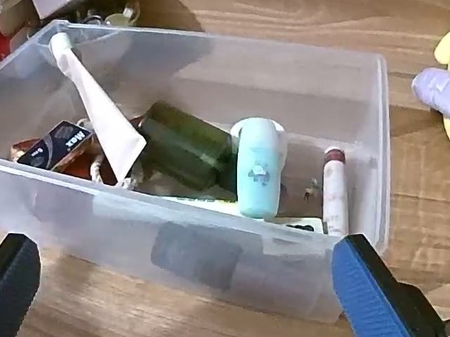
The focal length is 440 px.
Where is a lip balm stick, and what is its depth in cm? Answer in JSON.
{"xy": [335, 190], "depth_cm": 25.7}
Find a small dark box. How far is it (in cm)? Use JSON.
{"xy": [56, 147], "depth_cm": 27.4}
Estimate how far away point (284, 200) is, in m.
0.277
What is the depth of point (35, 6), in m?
0.385
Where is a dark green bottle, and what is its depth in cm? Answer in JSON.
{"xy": [188, 140], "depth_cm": 26.3}
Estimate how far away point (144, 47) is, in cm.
32.7
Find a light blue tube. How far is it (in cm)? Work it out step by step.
Pixel: (257, 175)
Opposite edges: (237, 170), (283, 167)
Span in pixels = √((283 − 237)² + (170 − 167)²) = 46 px
Physical span ≈ 2.7 cm
Depth = focal length × physical span ÷ span in pixels = 440 × 2.7 ÷ 46 = 25.8 cm
